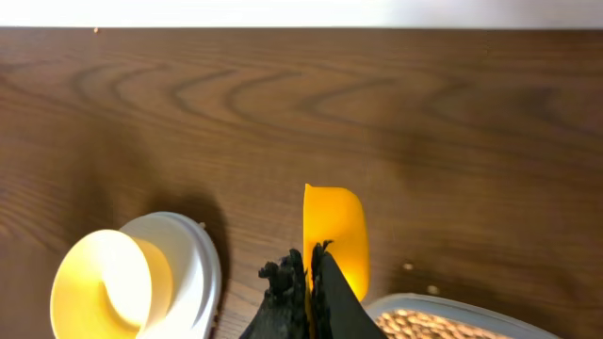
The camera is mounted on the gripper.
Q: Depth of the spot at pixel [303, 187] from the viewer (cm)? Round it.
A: 34 centimetres
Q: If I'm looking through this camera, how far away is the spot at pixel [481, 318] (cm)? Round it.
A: 21 centimetres
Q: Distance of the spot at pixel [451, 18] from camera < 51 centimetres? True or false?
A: true
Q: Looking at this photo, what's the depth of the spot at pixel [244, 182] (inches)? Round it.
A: 14 inches
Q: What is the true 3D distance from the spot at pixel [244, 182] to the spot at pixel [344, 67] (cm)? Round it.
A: 18 centimetres
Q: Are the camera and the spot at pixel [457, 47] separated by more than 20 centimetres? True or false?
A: true
